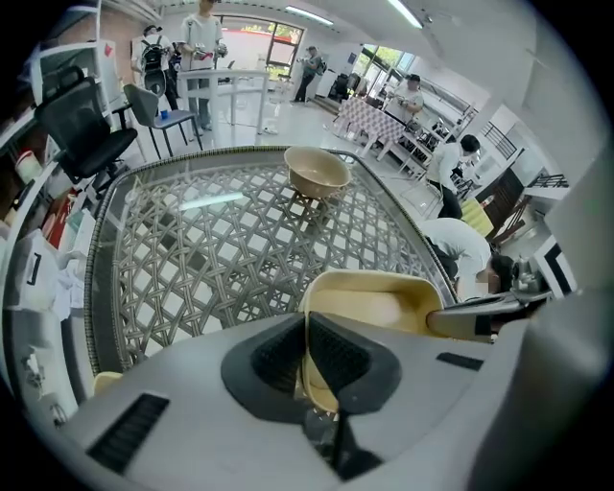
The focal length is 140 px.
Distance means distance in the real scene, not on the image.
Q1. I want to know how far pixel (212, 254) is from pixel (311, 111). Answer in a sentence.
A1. I get 4.132 m.

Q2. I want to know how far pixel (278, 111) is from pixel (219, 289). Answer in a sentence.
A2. I get 3.391 m.

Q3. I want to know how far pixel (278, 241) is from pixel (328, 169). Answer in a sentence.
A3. I get 0.176 m.

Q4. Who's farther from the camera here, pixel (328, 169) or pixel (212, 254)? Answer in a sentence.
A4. That's pixel (328, 169).

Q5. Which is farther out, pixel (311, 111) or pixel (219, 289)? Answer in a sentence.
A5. Pixel (311, 111), it's more distant.

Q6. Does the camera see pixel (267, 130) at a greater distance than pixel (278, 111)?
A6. No.

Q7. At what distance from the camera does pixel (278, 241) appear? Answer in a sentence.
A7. The depth is 0.201 m.

